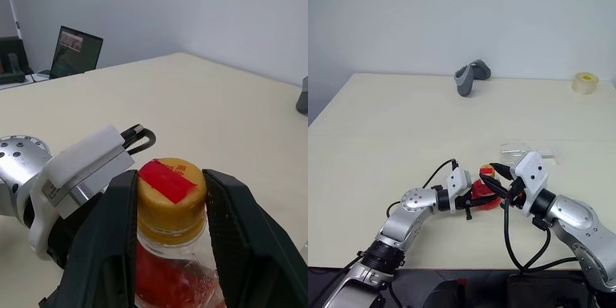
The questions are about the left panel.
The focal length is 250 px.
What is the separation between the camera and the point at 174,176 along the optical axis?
0.093 metres

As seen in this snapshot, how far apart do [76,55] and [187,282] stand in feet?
3.429

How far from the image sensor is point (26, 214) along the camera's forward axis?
19.0 cm

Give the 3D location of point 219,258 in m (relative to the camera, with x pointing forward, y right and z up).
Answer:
(0.079, 0.020, -0.032)

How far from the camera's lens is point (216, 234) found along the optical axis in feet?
0.271

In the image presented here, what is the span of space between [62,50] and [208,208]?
1.161 metres

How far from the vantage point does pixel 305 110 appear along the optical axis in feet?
1.655

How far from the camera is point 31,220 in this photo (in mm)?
191

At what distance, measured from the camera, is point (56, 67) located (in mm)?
1090

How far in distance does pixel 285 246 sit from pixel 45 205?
0.129 metres

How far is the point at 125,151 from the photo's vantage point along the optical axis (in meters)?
0.137

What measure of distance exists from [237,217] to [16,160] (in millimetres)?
183

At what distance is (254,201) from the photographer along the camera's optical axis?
0.239 ft

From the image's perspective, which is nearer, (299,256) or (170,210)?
(299,256)

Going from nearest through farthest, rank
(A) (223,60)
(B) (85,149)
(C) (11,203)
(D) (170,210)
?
(D) (170,210)
(B) (85,149)
(C) (11,203)
(A) (223,60)

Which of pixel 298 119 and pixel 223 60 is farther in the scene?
pixel 223 60

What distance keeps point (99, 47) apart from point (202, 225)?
936mm

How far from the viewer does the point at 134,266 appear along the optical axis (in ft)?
0.223

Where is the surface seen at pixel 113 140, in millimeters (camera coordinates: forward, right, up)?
(132, -21, 7)

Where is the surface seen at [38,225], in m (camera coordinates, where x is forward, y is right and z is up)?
(0.162, -0.076, -0.047)

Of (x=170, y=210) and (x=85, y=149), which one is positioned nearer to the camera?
(x=170, y=210)

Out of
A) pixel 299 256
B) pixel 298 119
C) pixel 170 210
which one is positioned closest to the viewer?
pixel 299 256
